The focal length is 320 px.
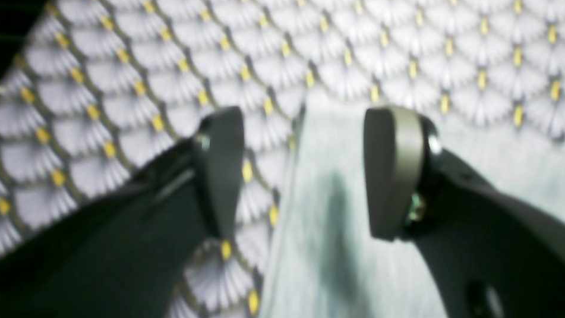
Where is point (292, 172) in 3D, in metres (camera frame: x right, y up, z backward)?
(0.005, -0.007, -0.164)

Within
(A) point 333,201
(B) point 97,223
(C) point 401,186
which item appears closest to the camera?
(B) point 97,223

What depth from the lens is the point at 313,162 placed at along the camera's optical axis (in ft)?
0.541

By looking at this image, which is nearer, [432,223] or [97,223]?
[97,223]

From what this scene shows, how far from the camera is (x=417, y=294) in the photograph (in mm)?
142

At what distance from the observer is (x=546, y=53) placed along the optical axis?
17.0 cm

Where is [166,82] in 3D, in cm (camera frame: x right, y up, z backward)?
(-6.7, 4.5, -19.1)

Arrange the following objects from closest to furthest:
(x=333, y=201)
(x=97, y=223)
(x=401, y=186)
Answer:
(x=97, y=223)
(x=401, y=186)
(x=333, y=201)

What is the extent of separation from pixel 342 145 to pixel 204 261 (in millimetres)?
88

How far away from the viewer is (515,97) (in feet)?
0.537

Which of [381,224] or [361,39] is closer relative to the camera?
[381,224]

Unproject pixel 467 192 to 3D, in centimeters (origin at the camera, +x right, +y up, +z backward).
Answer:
(4.3, -0.8, -7.2)

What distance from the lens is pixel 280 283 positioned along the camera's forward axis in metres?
0.150

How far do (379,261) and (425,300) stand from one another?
0.082ft

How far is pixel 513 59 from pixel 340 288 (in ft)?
0.516

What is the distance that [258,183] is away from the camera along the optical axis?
165 millimetres

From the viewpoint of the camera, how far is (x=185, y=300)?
0.153m

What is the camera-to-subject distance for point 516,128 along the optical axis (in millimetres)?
158

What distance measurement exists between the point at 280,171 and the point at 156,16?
13.2cm

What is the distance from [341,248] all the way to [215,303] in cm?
6.3

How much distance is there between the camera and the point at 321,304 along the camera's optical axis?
146 millimetres

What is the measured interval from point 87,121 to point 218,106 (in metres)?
0.074

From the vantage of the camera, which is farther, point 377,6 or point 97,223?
point 377,6
